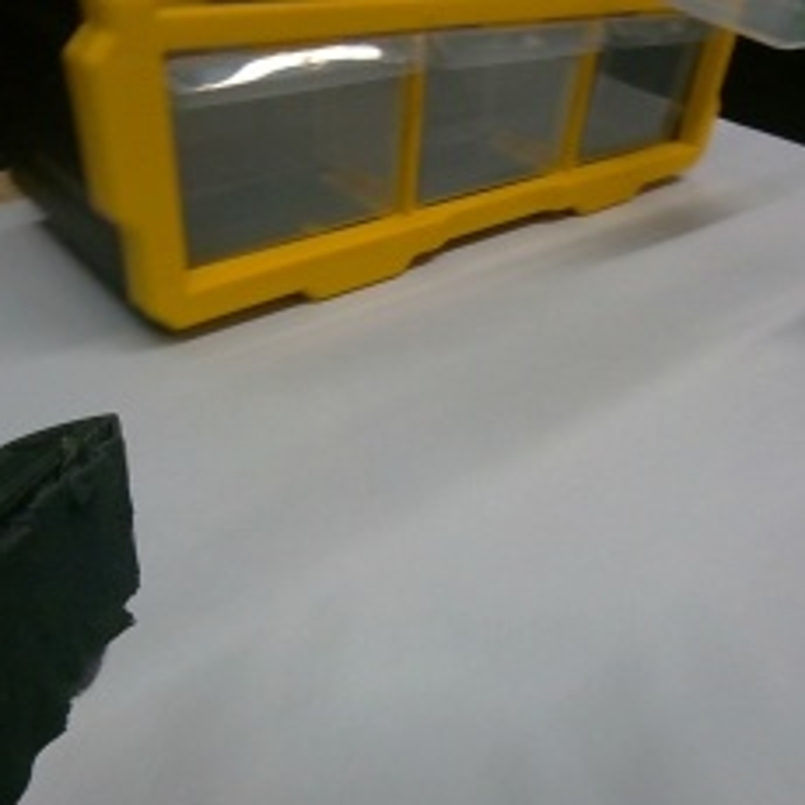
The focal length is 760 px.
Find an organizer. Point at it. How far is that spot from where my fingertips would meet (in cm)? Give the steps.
Where the fingertips would meet: pixel (498, 471), depth ≈ 11.4 cm
Organizer: pixel (260, 148), depth ≈ 29.7 cm
Ahead = object depth - fingertip depth = 29.7 - 11.4 = 18.3 cm
Right of the fingertips ≈ -7.7 cm
Down from the fingertips ≈ -11.4 cm
Straight-line distance = sqrt(ahead^2 + right^2 + down^2) = sqrt(18.3^2 + (-7.7)^2 + (-11.4)^2) = 22.9 cm
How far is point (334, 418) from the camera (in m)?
0.278
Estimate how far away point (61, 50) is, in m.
0.260
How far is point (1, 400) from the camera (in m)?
0.265
